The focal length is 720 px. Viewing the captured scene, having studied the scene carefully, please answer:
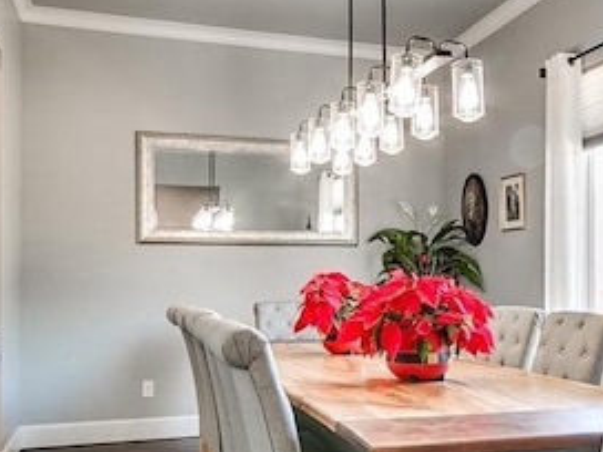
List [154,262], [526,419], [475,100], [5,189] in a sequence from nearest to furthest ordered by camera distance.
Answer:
[526,419] < [475,100] < [5,189] < [154,262]

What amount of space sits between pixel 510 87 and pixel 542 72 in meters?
0.43

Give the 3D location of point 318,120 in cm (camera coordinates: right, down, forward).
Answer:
(9, -46, 321)

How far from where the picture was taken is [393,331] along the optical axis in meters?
2.17

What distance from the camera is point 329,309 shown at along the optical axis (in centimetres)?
275

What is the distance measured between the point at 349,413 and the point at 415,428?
0.78ft

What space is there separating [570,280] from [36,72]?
11.7ft

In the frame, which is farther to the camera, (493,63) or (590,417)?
(493,63)

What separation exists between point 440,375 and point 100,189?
330 cm

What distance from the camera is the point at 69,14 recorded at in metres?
4.92

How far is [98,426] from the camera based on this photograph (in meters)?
4.79

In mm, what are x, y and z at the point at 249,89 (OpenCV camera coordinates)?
(-341, -947, 5215)

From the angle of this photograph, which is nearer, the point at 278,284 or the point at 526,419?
the point at 526,419

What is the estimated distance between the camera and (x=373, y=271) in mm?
5327

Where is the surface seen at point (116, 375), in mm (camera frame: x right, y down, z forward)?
(-1199, 1000, 4860)

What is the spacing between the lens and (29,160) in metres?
4.85

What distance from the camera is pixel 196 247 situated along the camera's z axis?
504 cm

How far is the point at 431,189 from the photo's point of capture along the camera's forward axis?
5.50 metres

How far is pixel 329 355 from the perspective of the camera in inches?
118

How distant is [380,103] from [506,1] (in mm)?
2228

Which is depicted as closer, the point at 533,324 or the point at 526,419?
the point at 526,419

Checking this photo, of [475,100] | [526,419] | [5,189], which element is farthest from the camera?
[5,189]

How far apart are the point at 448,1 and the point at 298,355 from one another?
261cm
